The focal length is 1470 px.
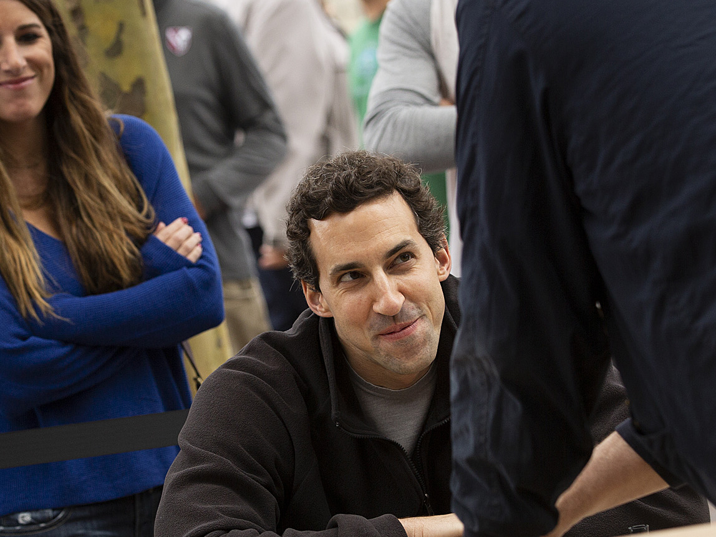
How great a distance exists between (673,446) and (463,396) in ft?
0.93

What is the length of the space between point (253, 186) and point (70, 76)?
5.55 feet

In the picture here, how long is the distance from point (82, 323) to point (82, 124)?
0.54 meters

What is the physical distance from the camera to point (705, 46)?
70.9 inches

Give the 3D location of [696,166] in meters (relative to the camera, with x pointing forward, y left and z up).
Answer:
(1.77, -0.39, 0.12)

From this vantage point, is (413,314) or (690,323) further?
(413,314)

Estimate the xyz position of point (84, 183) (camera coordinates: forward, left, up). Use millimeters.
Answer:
(3392, 636, 198)

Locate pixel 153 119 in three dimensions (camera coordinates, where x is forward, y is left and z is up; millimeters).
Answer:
(4196, 586, 428)

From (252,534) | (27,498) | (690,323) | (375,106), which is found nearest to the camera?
(690,323)

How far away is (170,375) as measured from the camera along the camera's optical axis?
3.45m

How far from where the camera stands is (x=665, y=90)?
5.90 feet

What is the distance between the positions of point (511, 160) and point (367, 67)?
4134 millimetres

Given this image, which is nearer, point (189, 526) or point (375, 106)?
point (189, 526)

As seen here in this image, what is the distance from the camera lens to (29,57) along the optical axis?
132 inches

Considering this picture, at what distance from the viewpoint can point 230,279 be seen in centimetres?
529

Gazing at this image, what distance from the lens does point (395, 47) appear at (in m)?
4.10

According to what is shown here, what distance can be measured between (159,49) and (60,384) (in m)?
1.34

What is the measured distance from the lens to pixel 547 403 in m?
1.87

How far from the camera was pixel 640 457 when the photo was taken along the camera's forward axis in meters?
2.13

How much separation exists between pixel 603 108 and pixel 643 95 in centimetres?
5

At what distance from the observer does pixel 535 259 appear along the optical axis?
1872mm

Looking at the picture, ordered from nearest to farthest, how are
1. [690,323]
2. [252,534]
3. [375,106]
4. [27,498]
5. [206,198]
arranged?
[690,323] < [252,534] < [27,498] < [375,106] < [206,198]
